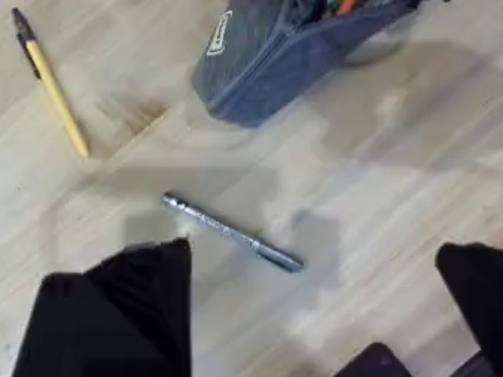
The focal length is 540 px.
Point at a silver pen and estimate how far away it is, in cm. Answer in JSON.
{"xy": [231, 231], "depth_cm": 49.3}
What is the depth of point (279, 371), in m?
0.502
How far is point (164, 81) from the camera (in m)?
0.496
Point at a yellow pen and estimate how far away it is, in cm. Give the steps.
Location: (49, 84)
Opposite edges: (12, 9), (86, 157)
Apparent size = sqrt((86 - 12)^2 + (157 - 9)^2) = 165 px
Real size: about 14.7 cm
Depth = focal length * real size / apparent size = 540 * 14.7 / 165 = 48.1 cm
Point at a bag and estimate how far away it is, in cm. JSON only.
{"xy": [279, 49], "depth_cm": 40.6}
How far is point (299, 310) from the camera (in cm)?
50.3
